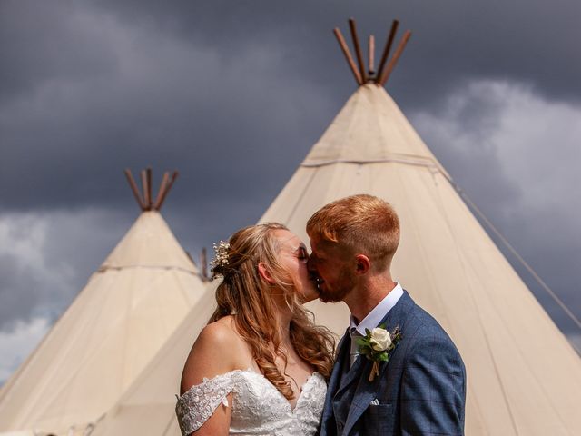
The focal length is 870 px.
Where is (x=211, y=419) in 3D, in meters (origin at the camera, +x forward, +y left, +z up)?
(2.93, 0.26, -0.68)

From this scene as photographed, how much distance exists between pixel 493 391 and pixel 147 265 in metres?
7.43

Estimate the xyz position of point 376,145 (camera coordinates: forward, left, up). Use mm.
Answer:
(7914, -778, 655)

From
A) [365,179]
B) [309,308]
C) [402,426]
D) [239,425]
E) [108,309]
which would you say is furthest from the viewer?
[108,309]

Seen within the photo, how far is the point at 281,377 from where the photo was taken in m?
3.11

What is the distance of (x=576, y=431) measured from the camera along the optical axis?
6.06 metres

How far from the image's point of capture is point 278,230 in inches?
127

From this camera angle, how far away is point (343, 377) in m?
2.93

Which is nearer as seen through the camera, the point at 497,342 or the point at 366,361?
the point at 366,361

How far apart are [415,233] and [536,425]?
6.00 ft

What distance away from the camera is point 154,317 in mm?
11797

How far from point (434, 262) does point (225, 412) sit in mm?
4066

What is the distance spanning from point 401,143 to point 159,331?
4990 mm

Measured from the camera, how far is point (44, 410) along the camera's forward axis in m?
10.3

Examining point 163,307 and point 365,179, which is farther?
point 163,307

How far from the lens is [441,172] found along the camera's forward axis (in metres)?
8.20

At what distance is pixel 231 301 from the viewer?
319 centimetres

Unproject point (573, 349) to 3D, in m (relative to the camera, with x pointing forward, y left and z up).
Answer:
(7.24, -2.35, -1.09)

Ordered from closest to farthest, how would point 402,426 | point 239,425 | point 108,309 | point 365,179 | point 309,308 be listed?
point 402,426
point 239,425
point 309,308
point 365,179
point 108,309

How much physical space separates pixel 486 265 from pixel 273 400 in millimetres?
4483

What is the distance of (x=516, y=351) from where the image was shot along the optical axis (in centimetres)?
642

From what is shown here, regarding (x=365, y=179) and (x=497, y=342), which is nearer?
(x=497, y=342)

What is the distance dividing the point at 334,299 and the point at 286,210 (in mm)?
4694
